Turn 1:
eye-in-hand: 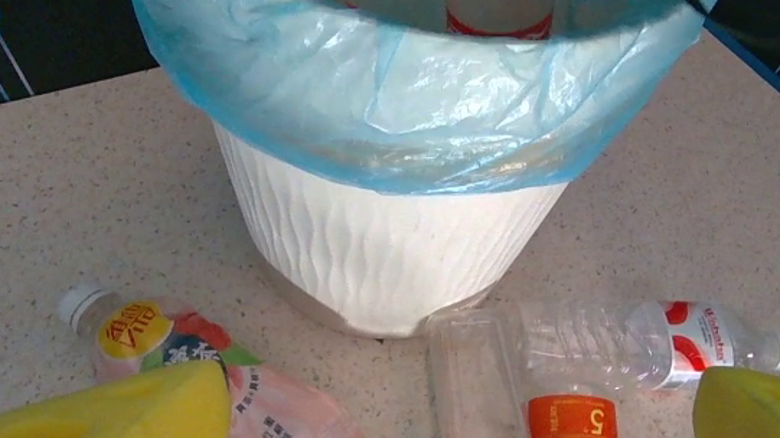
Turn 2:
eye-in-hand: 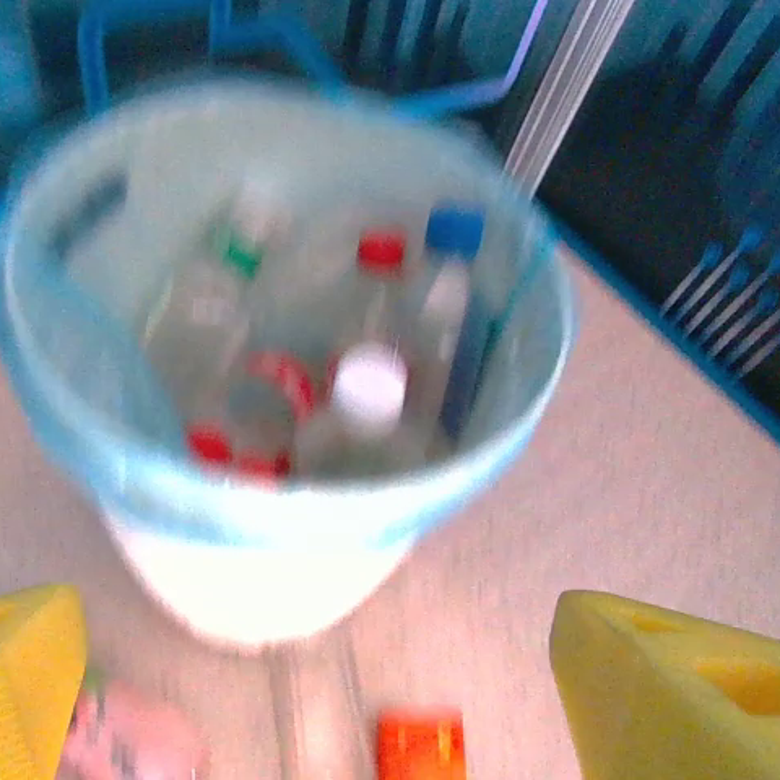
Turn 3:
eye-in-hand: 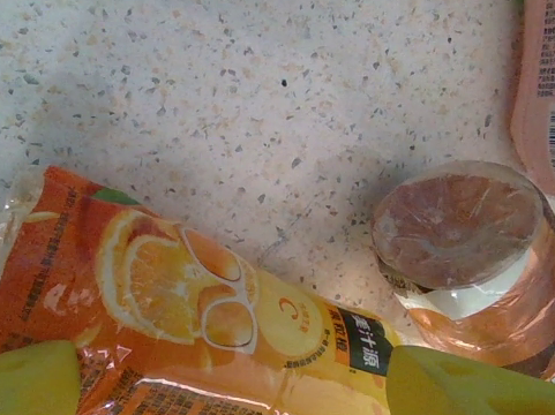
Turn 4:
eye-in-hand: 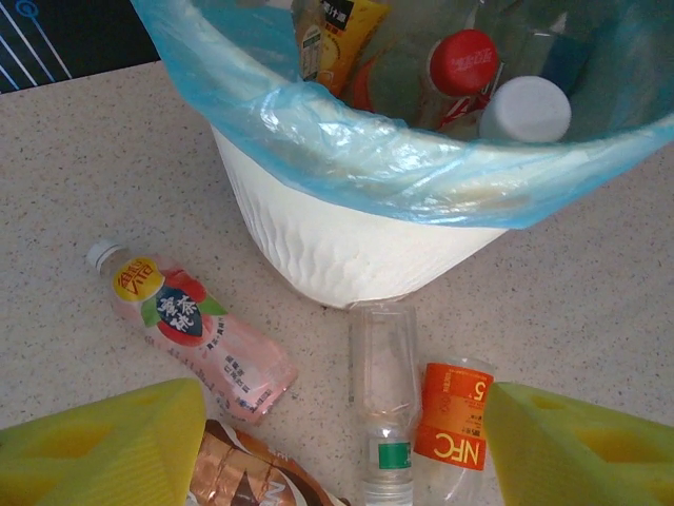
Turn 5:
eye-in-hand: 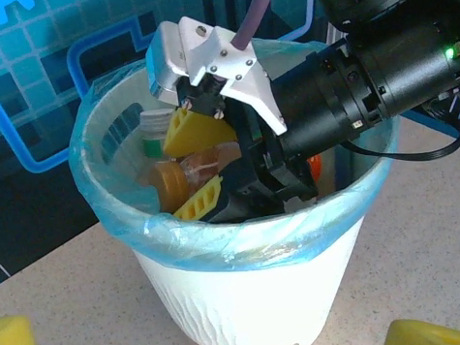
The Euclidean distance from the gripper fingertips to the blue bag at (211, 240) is 0.143 metres.
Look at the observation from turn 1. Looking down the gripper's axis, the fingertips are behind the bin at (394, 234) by 0.171 metres.
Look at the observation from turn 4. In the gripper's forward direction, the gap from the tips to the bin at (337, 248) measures 0.144 metres.
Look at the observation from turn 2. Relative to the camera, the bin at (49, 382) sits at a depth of 0.237 metres.
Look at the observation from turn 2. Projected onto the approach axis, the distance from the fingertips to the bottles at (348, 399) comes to 0.178 metres.
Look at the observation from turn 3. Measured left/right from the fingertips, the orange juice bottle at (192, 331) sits 0.009 metres left.
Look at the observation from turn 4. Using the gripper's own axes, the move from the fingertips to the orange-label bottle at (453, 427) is 0.089 metres right, 0.199 metres down and 0.161 metres forward.
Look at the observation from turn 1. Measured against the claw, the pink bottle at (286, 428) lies left.
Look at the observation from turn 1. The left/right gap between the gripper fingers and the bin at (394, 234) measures 0.033 metres left.
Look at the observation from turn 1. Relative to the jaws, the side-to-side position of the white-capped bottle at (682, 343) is 0.158 metres right.
